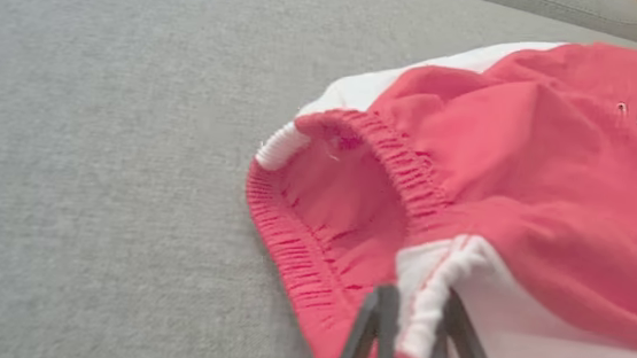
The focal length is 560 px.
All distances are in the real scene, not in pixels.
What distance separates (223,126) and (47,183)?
69 millimetres

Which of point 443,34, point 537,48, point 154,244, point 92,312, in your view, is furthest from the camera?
point 443,34

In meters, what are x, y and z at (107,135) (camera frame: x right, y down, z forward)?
(-0.078, -0.015, 0.230)

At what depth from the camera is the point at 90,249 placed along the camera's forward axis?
7.54 inches

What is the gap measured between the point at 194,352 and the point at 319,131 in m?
0.082

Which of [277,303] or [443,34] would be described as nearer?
[277,303]

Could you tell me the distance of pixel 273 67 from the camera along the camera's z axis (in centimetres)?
28.6

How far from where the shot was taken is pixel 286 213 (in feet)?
0.662

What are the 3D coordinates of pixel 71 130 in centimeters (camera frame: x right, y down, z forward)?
(-9.1, -1.7, 22.9)

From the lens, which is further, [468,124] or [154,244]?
[468,124]

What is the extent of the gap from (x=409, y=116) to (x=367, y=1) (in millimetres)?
175

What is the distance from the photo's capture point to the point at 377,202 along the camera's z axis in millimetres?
185

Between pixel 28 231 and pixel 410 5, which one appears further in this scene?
pixel 410 5

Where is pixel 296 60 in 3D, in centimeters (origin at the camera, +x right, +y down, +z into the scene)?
(-0.9, -5.8, 29.4)

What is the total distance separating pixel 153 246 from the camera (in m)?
0.196

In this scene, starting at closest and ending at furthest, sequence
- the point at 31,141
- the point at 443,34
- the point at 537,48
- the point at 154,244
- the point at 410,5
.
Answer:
the point at 154,244 → the point at 31,141 → the point at 537,48 → the point at 443,34 → the point at 410,5

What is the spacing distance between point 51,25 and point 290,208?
154 mm

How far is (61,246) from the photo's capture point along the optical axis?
19.1 centimetres

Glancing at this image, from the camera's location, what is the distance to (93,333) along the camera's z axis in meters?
0.172

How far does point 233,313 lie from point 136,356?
0.031 meters

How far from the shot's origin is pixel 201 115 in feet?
0.814

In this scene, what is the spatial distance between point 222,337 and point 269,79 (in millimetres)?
138

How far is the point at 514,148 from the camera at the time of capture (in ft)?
0.696
